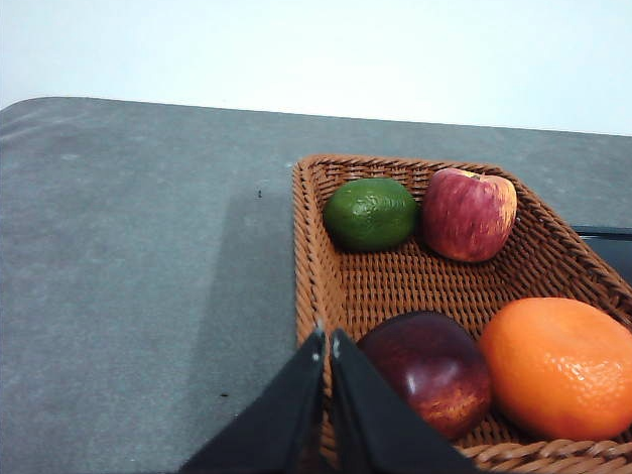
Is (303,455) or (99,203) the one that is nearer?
(303,455)

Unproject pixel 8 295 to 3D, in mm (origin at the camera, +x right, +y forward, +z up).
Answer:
(-205, 315, -39)

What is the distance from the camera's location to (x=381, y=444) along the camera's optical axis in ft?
0.245

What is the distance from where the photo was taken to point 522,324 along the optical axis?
227 mm

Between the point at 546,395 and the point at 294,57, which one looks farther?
the point at 294,57

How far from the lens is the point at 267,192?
47.9cm

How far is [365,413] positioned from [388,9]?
0.675 m

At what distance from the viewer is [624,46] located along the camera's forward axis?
0.689 m

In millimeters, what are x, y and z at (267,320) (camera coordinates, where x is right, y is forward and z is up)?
(-33, 312, -56)

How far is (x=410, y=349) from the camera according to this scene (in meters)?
0.200

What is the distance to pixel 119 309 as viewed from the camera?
1.023ft

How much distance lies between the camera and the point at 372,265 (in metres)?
0.356

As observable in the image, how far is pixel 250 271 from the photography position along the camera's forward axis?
14.07 inches

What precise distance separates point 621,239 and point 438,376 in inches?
13.99

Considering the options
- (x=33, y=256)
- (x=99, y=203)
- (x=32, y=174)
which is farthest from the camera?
(x=32, y=174)

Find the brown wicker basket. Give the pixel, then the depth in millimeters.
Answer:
(374, 286), 333 millimeters

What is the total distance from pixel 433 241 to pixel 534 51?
0.499 metres

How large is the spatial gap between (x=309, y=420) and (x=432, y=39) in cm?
69.2
